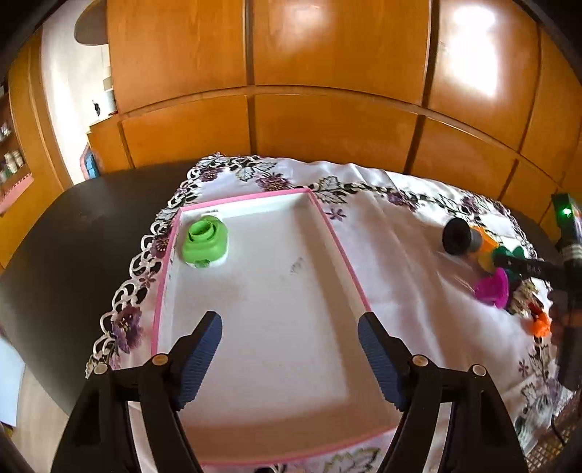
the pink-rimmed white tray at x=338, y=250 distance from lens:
9 in.
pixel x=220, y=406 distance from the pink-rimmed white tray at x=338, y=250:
7 in.
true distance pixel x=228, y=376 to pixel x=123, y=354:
5 in.
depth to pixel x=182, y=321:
8 in.
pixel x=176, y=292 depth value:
9 in.
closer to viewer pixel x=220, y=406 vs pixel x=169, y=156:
Pixel x=220, y=406.
